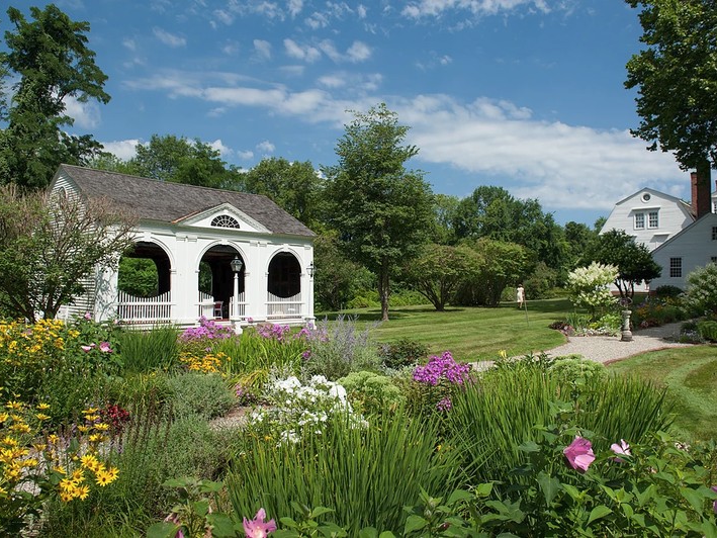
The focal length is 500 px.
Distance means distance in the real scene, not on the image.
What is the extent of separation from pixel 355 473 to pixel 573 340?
13.3m

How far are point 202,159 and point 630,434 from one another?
1875 inches

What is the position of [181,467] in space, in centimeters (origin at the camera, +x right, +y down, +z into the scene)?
(-132, 148, 375)

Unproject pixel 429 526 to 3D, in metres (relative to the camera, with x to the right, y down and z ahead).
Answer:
(0.27, 1.00, 1.97)

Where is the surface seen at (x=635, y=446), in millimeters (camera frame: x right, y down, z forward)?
(1311, 840, 2412)

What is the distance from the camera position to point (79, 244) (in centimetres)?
1432

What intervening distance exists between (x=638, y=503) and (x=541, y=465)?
1.33 feet

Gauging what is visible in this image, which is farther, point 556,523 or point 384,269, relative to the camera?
point 384,269

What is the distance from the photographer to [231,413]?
20.1 ft

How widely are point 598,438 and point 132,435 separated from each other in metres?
3.27

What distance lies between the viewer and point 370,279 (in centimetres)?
3674

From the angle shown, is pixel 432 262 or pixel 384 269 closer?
pixel 384 269

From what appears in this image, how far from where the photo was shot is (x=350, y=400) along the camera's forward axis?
13.9 ft

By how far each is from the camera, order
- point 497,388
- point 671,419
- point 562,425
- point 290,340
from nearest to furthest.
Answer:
point 562,425, point 497,388, point 671,419, point 290,340

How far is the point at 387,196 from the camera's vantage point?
896 inches

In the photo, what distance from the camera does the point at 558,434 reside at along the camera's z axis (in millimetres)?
2445

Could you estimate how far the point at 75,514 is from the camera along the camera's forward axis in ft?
10.5

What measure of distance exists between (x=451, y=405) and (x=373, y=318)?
21.2 metres

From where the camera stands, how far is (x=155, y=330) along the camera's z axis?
26.2 feet

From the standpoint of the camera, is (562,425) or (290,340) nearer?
(562,425)

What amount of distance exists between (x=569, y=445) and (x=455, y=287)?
30576 mm

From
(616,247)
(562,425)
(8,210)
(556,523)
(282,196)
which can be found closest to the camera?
(556,523)

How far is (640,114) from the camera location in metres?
21.8
